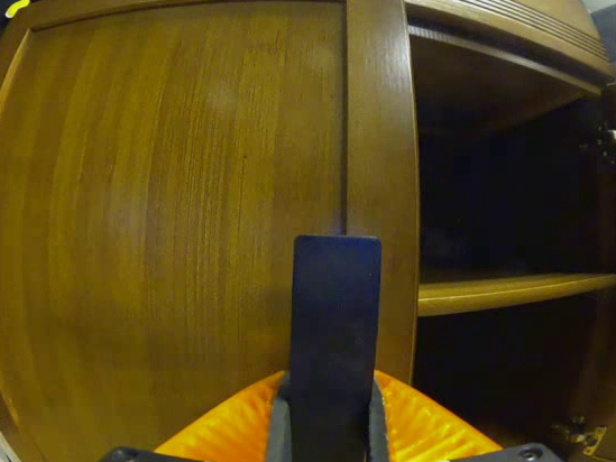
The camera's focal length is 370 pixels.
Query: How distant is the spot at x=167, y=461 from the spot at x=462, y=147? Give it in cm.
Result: 60.5 centimetres
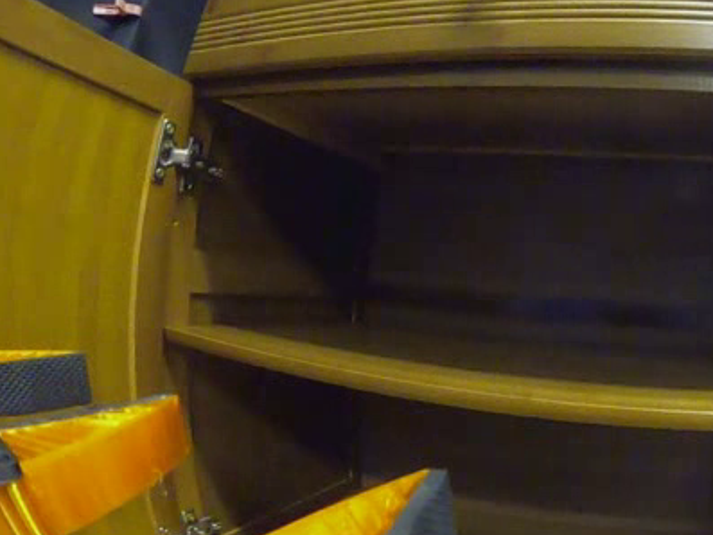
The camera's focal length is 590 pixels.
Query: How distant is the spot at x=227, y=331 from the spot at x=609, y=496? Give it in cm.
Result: 52.6 centimetres
